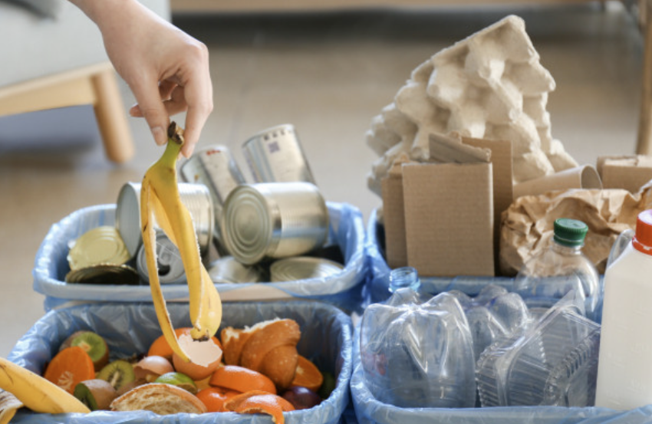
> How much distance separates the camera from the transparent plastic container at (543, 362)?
Roughly 1086 millimetres from the viewpoint.
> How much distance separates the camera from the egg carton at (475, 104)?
Roughly 1366 millimetres from the viewpoint.
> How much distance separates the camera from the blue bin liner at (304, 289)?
Roughly 1296 millimetres from the viewpoint.
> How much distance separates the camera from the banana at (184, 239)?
Roughly 1055 millimetres from the viewpoint.
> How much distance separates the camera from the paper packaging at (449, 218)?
Roughly 1271 millimetres from the viewpoint.
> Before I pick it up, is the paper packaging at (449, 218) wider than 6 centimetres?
Yes
